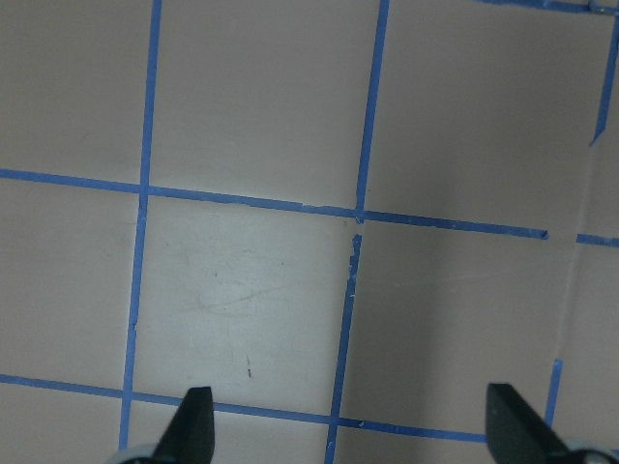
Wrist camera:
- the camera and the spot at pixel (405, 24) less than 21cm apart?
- nope
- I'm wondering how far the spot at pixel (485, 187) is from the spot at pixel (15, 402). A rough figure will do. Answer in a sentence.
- The distance separating the spot at pixel (15, 402) and the spot at pixel (485, 187) is roughly 59cm.
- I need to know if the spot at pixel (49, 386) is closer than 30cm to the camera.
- nope
